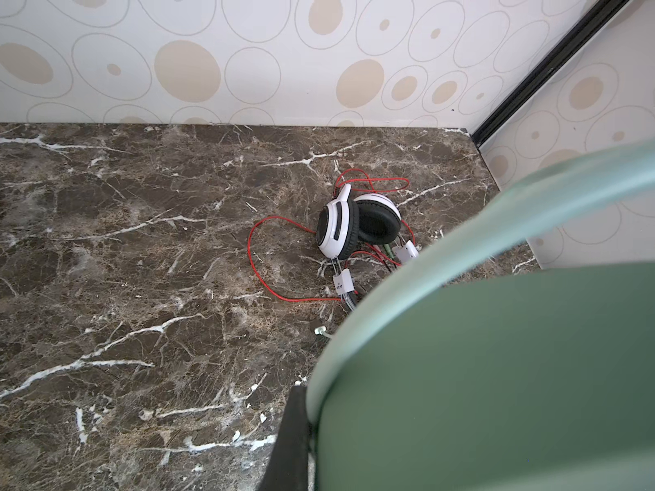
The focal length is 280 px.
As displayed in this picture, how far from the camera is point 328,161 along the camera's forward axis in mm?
603

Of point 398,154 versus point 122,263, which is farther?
point 398,154

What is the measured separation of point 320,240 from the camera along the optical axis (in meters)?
0.472

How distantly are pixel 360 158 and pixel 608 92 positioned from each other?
0.503m

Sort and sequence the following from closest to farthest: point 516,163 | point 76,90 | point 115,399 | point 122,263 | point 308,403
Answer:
point 308,403 → point 115,399 → point 122,263 → point 76,90 → point 516,163

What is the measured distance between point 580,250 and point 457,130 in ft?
1.301

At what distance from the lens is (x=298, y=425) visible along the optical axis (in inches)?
2.89

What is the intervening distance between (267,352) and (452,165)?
61.3 centimetres

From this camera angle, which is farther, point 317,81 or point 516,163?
point 516,163

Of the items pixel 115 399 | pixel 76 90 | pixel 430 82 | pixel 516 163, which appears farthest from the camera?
pixel 516 163

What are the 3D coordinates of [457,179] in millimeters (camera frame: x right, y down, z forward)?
(320, -155, 701)

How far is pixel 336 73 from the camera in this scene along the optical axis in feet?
1.799

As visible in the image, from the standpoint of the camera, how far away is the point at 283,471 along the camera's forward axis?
60 mm

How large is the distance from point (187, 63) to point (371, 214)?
39.1cm

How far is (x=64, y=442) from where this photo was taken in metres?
0.314

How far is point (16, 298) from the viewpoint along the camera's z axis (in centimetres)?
35.3

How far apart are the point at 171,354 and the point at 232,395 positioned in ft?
0.335

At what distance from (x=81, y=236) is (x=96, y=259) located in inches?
1.72

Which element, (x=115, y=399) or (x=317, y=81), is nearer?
(x=115, y=399)

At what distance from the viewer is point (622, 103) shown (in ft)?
1.848

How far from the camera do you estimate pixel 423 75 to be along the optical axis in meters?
0.610

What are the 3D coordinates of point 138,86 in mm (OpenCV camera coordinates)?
(-328, -257, 462)

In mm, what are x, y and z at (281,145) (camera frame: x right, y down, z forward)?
(-101, -201, 585)
